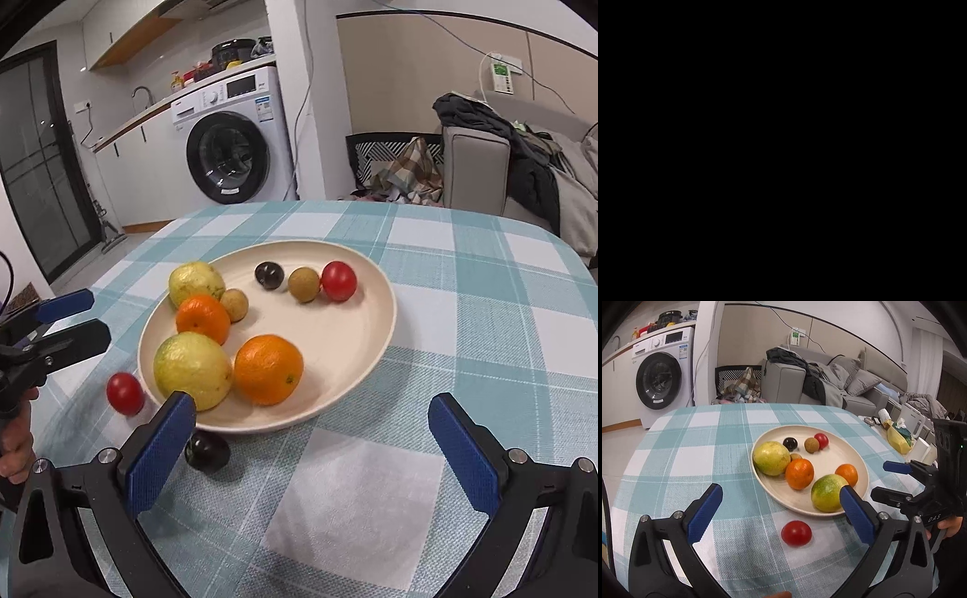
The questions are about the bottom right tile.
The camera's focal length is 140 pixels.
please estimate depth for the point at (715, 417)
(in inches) 12.8 inches
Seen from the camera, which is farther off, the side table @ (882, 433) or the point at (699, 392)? The point at (699, 392)
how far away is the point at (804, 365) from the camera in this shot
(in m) 0.886 meters
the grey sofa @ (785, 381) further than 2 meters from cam No
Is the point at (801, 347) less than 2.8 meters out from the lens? Yes
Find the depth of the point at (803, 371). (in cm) 85.9 centimeters
